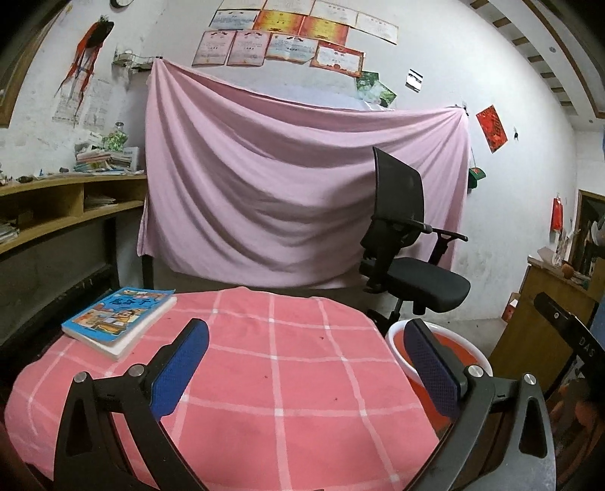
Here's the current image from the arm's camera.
Q: Can you estimate how far point <356, 351> is from point <113, 300>, in inches? Leave out the unit.
A: 17.8
Q: depth from camera for the pink checked cloth at <284, 378>
(in inches) Leave out the unit.
A: 10.5
Q: What's the camera's distance to point <496, 179>, in inches? Leave out the unit.
A: 49.0
Q: Does the photo show a hanging pink sheet?
A: yep
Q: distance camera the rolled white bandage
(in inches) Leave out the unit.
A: not found
Q: Give the pixel coordinates of the bin.
A: <465, 349>
